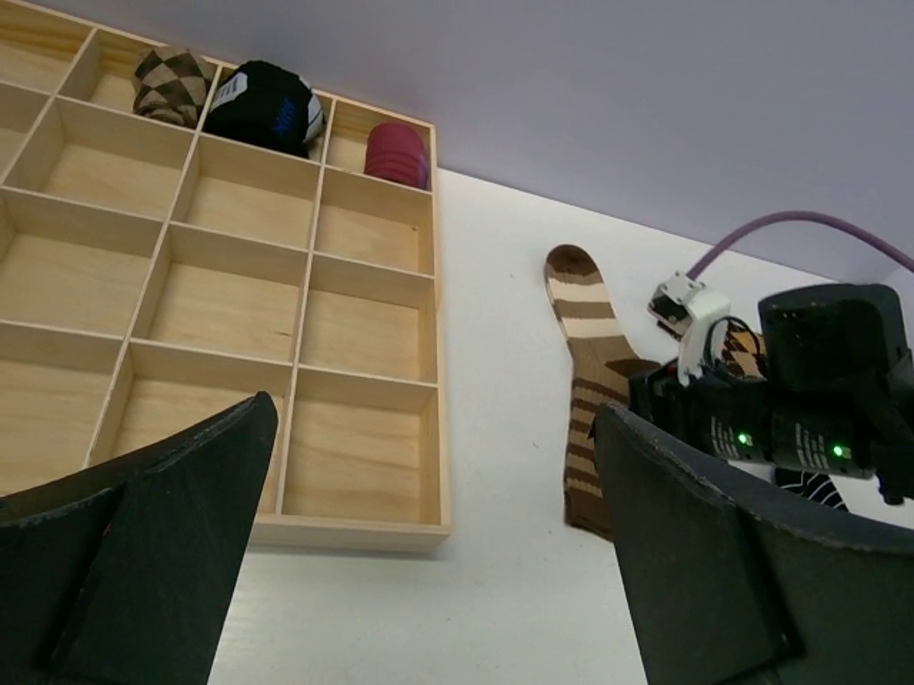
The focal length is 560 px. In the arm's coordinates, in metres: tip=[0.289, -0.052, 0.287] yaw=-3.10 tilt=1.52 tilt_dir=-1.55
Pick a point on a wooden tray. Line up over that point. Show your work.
Wooden tray: at (189, 270)
Where the gripper would land: (290, 611)
Offset right in the image ≈ -0.129 m
Offset up in the image ≈ 0.246 m
Image right, in the arm's axes = (cos(yaw), sin(yaw)) = (cos(-3.10), sin(-3.10)) = (-0.999, -0.042)
Image up, in the arm's axes = (-sin(yaw), cos(yaw)) = (0.042, -0.999)
Move = offset right · image right + offset up · image up = -0.129 · (-0.999, -0.042) + 0.246 · (0.042, -0.999) = (0.139, -0.240) m
Goal = tip + move = (0.289, -0.052) + (0.139, -0.240) = (0.428, -0.292) m
Distance to move = √(0.139² + (-0.240)²) = 0.277 m
Lined up already (within 0.02 m)? 0.277 ≥ 0.02, so no
